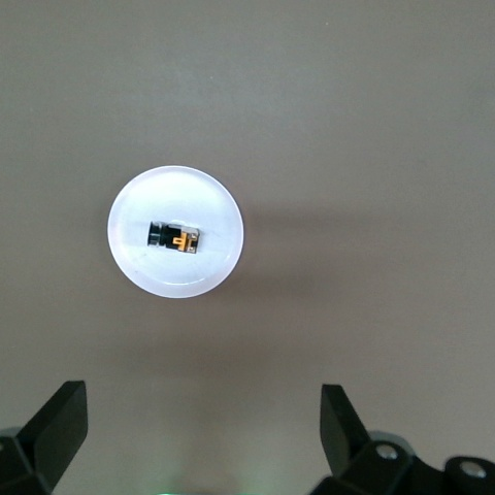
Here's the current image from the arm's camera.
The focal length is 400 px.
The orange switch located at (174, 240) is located 38 cm from the end effector's fingertips.
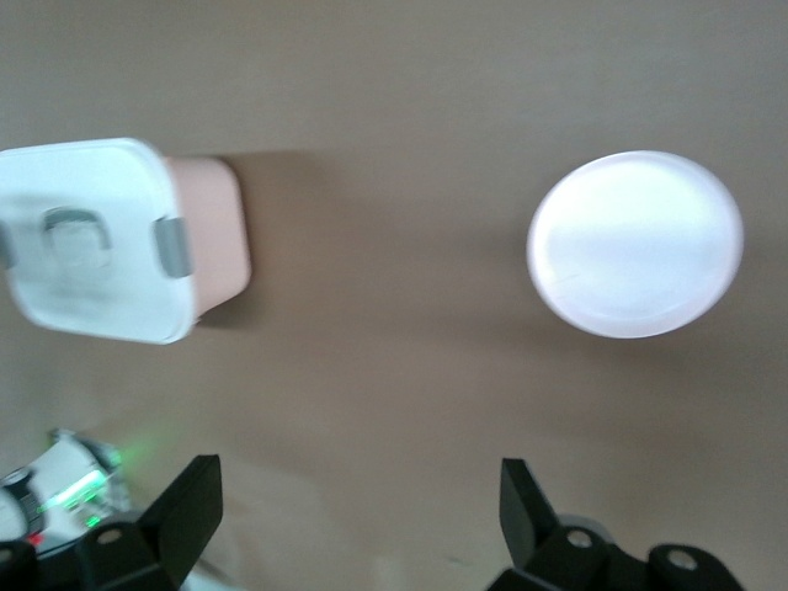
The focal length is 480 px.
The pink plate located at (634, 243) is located 41 cm from the end effector's fingertips.
